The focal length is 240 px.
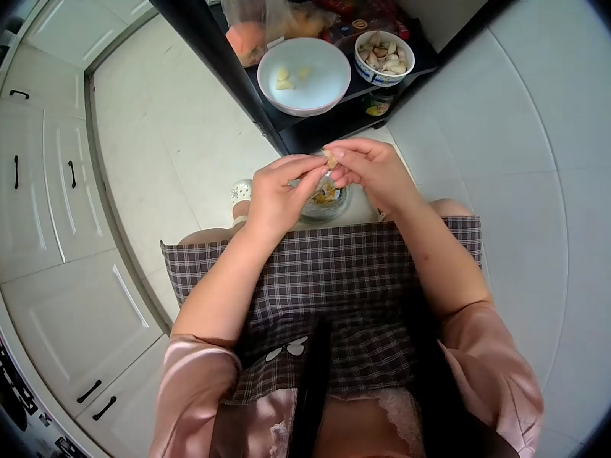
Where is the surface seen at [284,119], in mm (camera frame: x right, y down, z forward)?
(-31, -164, 324)

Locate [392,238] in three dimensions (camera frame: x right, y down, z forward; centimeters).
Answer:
(14.5, 1.6, 37.6)

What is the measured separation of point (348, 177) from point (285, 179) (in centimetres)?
9.6

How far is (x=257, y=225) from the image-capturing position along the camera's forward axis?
279 mm

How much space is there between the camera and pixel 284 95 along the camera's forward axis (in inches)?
12.62

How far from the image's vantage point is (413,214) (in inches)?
10.32

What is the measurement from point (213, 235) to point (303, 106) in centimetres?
28.0

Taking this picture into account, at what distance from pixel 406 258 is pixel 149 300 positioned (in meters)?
1.005

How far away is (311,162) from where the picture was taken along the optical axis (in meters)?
0.278

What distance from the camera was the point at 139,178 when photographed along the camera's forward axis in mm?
815

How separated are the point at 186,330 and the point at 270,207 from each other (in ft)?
0.711

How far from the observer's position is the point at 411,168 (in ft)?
2.502

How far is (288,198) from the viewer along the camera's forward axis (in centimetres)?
27.6

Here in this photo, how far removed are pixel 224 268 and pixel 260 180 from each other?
12.3 centimetres

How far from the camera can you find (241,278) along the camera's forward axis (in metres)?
0.290

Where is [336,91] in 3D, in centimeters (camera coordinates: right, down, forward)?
(4.9, -21.6, 32.1)

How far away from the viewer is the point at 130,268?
79.5 cm
